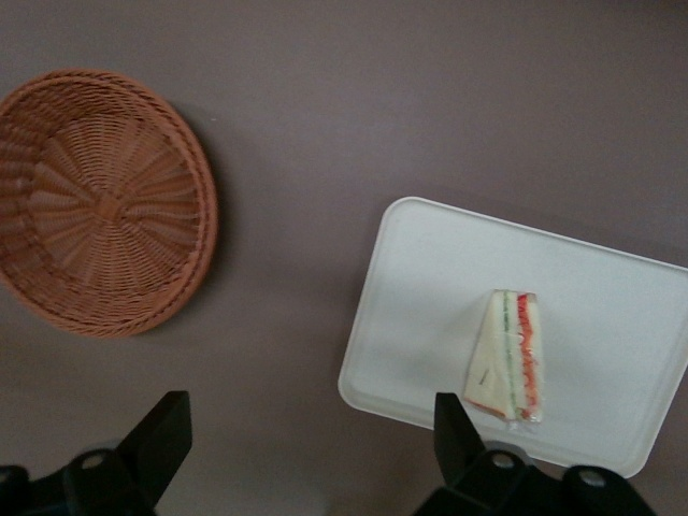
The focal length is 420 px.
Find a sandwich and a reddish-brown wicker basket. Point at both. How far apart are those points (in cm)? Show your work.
Sandwich: pixel (510, 355), depth: about 43.7 cm
Reddish-brown wicker basket: pixel (98, 201), depth: about 49.7 cm
Offset across the image: about 50.0 cm
Depth offset = 49.7 - 43.7 = 6.0 cm
Total distance = sqrt(offset across the image^2 + depth offset^2) = sqrt(50.0^2 + 6.0^2) = 50.4 cm
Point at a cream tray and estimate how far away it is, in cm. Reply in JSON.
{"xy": [430, 301], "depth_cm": 49.1}
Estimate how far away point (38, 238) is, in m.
0.51
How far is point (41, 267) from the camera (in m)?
0.50
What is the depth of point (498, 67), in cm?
44.4
